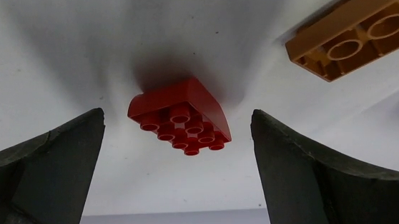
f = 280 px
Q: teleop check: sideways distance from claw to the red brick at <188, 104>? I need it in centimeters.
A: right 0.6 cm
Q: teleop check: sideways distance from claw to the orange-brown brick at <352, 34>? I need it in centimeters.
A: right 6.9 cm
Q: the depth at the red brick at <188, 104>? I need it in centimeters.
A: ~12.8 cm
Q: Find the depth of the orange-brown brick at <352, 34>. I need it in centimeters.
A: ~10.6 cm
